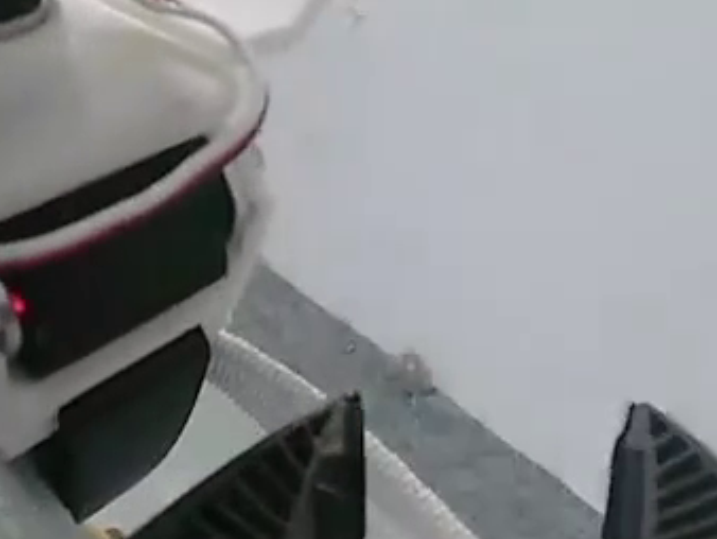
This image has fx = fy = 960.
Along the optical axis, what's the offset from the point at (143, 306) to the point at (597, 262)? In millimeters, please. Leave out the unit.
293
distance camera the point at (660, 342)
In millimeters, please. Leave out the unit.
420
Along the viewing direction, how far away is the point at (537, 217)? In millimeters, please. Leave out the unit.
459
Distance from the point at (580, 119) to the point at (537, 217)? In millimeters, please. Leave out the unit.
51
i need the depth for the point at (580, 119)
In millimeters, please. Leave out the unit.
442
